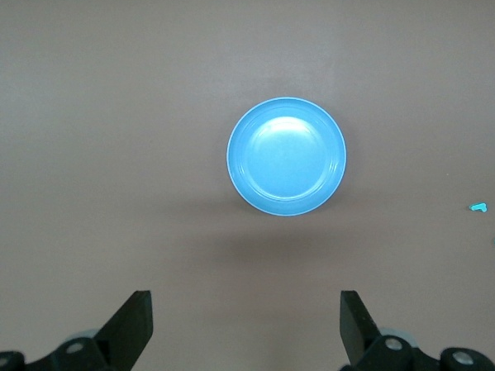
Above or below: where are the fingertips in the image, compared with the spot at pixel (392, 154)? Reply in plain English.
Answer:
The fingertips appear below the spot at pixel (392, 154) in the image.
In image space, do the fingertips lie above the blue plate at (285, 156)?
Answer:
No.
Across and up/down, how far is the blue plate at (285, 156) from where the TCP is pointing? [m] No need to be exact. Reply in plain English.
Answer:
The lateral and vertical move bringing the gripper in line with the blue plate is 0.04 m right and 0.06 m up.
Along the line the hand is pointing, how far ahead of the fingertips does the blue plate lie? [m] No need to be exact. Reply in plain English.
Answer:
Counting only the direction the gripper points, the blue plate is ahead of the jaw tips by 0.39 m.
